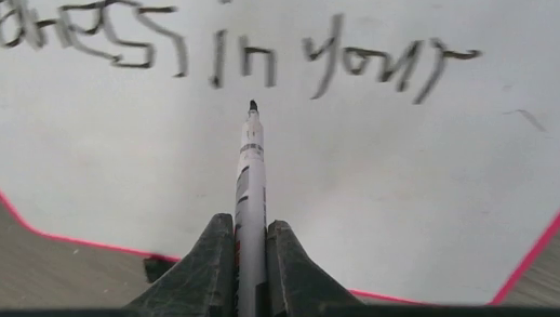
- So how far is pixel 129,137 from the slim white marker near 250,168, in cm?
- approx. 17.0 cm
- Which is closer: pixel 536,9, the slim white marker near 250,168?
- the slim white marker near 250,168
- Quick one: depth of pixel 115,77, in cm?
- approx. 26.1 cm
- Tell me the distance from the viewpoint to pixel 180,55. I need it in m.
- approx. 0.239 m
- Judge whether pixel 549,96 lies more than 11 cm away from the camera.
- yep
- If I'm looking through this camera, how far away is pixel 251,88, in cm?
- approx. 24.7 cm
